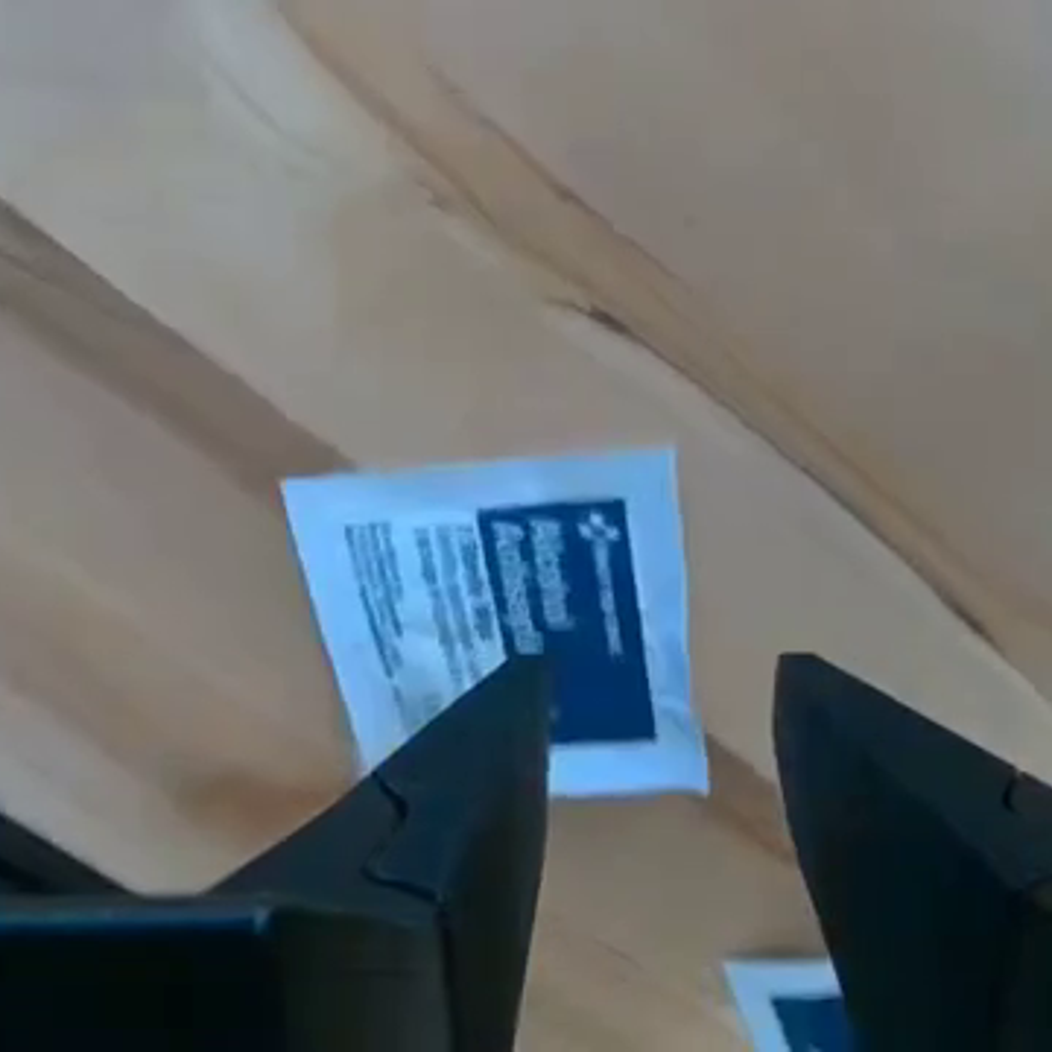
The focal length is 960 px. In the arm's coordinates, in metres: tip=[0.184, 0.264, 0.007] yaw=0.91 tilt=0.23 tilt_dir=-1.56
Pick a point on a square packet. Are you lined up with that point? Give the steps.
Square packet: pixel (498, 612)
Where the gripper would land: (681, 602)
Offset right in the image ≈ -0.025 m
Offset up in the image ≈ -0.004 m
Image right, in the arm's axes = (cos(yaw), sin(yaw)) = (cos(0.91), sin(0.91)) = (0.614, 0.790)
Image up, in the arm's axes = (-sin(yaw), cos(yaw)) = (-0.790, 0.614)
Move = offset right × image right + offset up × image up = -0.025 × (0.614, 0.790) + (-0.004) × (-0.790, 0.614) = (-0.012, -0.022) m
New position = tip + move = (0.184, 0.264) + (-0.012, -0.022) = (0.172, 0.242) m
Length of the move = √((-0.012)² + (-0.022)²) = 0.025 m
Lined up (within 0.02 m)? 0.025 ≥ 0.02, so no
